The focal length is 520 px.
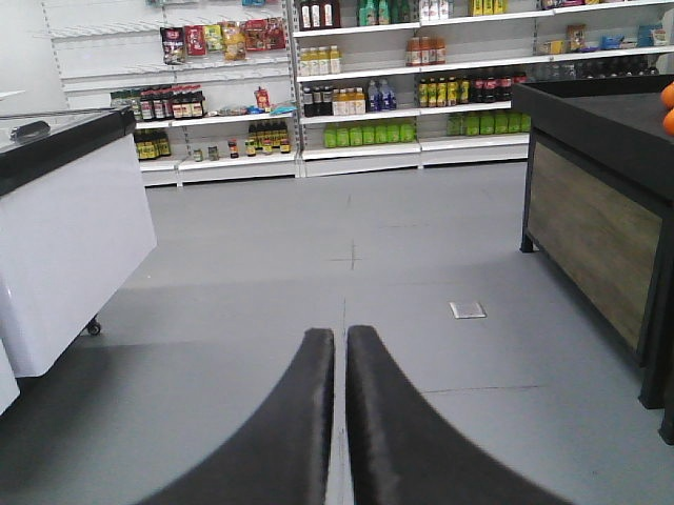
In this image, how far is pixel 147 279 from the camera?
2.47 metres

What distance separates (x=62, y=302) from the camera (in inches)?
52.36

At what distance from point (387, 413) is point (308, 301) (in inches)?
81.92

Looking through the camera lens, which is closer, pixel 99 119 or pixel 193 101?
pixel 99 119

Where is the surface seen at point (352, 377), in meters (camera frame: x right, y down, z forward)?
(0.004, 0.029, 0.109)

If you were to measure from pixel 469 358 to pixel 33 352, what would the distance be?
123.8cm

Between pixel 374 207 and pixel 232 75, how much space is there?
1.73 meters

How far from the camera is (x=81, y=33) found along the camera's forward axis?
13.099 ft

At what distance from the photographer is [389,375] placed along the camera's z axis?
0.09 metres

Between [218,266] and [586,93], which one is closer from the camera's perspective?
[586,93]

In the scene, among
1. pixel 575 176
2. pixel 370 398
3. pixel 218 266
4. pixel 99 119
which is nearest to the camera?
pixel 370 398

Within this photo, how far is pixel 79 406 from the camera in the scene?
162.6cm

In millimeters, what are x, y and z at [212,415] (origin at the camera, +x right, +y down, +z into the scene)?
(-361, 527, 1544)

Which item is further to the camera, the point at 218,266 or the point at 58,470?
the point at 218,266

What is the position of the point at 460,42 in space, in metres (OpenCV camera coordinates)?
(0.947, -1.463, 3.943)

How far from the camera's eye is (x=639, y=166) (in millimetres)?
1246

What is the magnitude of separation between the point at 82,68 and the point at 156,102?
2.371 ft

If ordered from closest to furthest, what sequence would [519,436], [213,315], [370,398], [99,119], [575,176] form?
[370,398], [519,436], [99,119], [575,176], [213,315]

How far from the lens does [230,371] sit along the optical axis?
68.13 inches

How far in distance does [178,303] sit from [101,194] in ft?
2.53

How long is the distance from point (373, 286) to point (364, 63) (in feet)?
7.84

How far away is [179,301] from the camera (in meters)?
2.23

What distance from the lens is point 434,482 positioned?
0.205 ft
